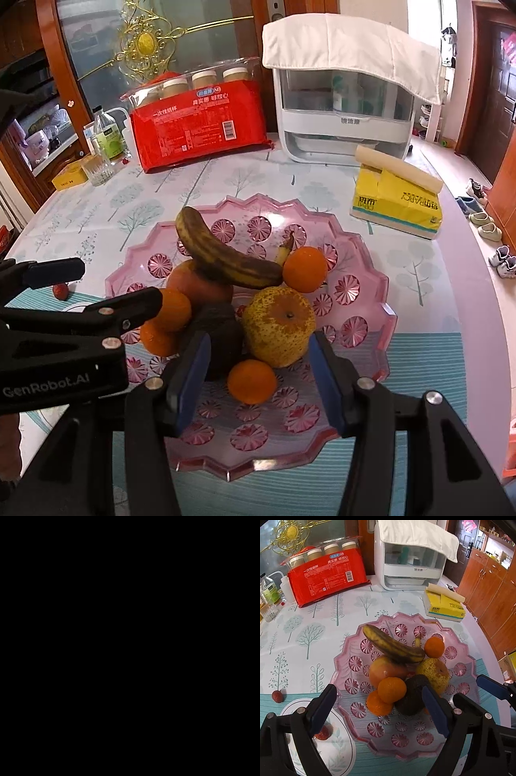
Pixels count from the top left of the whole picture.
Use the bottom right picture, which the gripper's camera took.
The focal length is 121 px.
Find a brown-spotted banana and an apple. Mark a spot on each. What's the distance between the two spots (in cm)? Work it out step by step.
Brown-spotted banana: at (392, 646), depth ≈ 18.3 cm
Apple: at (385, 670), depth ≈ 19.0 cm
Gap in the image plane ≈ 3.9 cm
Depth gap = 19.0 - 18.3 = 0.7 cm
Total distance = √(gap in the image plane² + depth gap²) = √(3.9² + 0.7²) = 4.0 cm
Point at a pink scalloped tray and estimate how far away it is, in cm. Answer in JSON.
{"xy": [465, 655], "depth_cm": 20.7}
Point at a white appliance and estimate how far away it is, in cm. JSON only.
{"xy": [412, 567], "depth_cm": 31.1}
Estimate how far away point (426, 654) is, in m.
0.230
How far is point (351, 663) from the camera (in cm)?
21.1
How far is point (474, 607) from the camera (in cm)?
130.4
